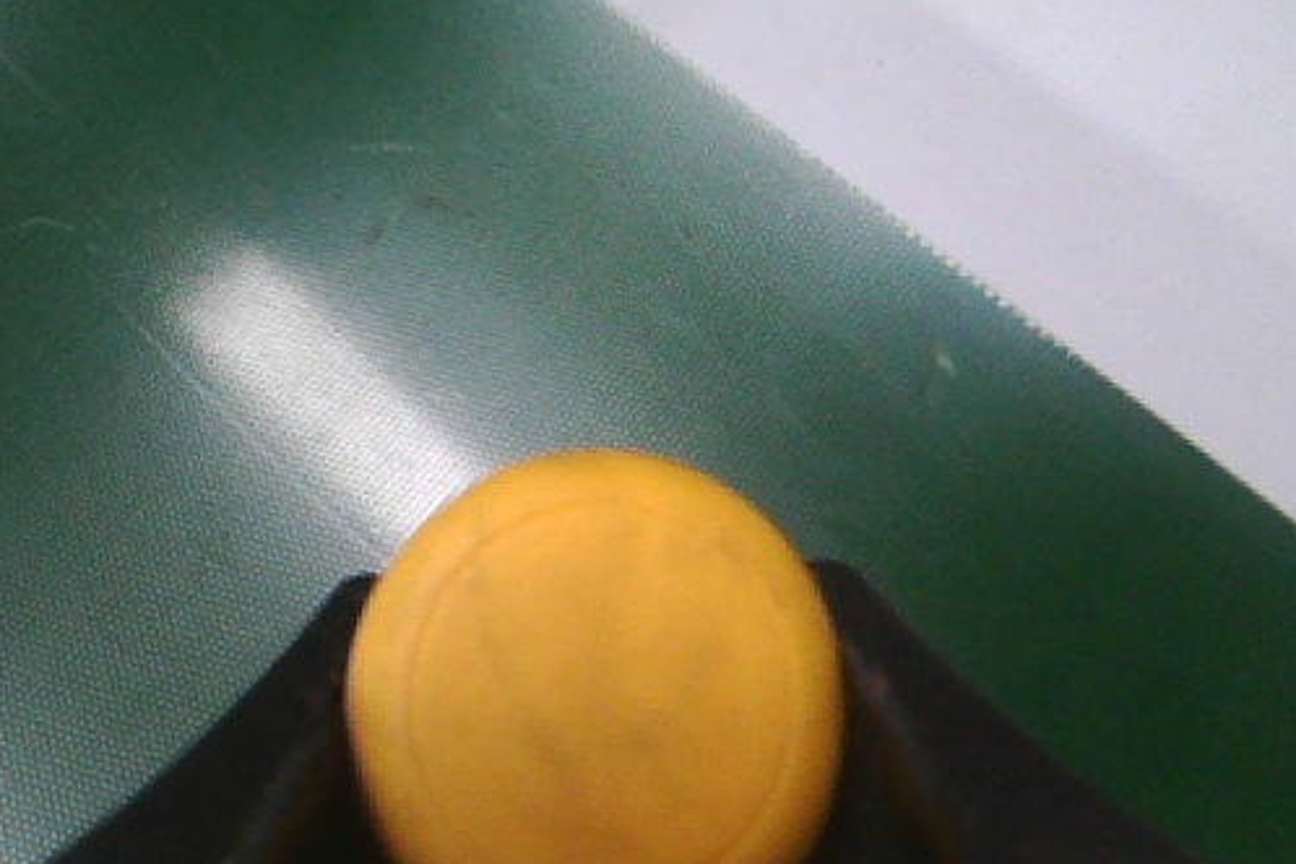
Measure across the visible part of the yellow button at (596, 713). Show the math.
Actual span ≈ 3.5 cm
Opposite edges: (354, 754), (837, 673)
Apparent span = sqrt((837 - 354)^2 + (754 - 673)^2) = 490 px
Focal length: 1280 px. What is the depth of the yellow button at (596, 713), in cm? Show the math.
Depth = focal length * actual span / apparent span = 1280 * 3.5 / 490 = 9.1 cm
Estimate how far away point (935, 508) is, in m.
0.17
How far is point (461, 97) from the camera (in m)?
0.20
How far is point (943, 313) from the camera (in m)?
0.18
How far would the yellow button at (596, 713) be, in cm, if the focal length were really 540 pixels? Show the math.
Depth = focal length * actual span / apparent span = 540 * 3.5 / 490 = 3.9 cm
